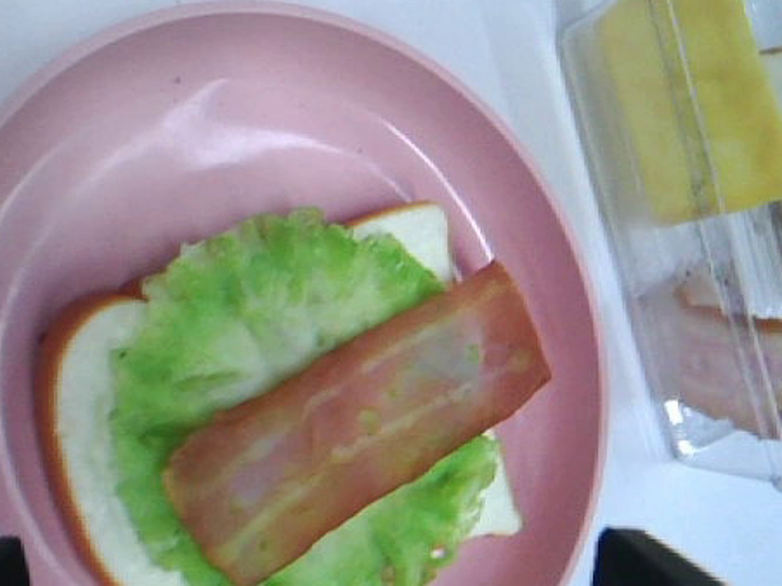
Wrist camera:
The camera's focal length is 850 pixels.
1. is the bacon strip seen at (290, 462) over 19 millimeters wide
yes
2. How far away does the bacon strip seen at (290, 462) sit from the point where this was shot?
22.7 centimeters
